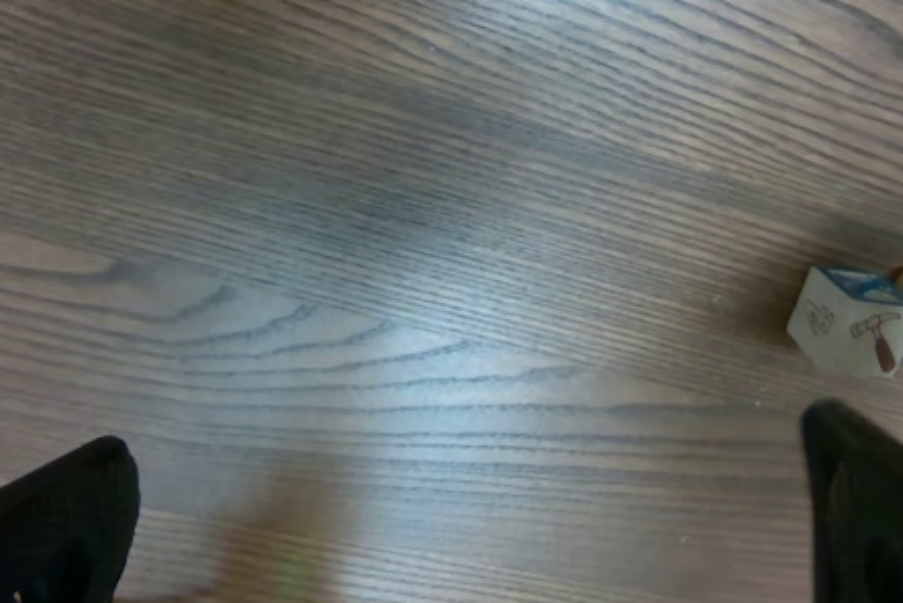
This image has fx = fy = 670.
Query: From the jaws, how far left or right is the brown hammer drawing @ [877, 319] (centimetres)? Use signs: + is left.
Result: -14.5
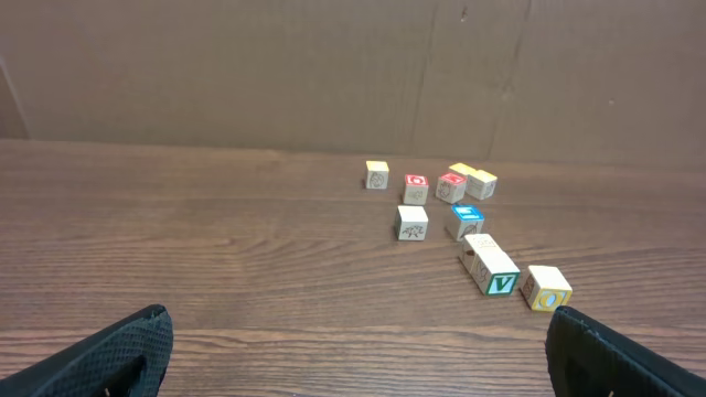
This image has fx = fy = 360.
Query: From the jaws, how far left or right is the pale block @ [545, 288] (centimetres)? Count left as positive.
Result: -17.1
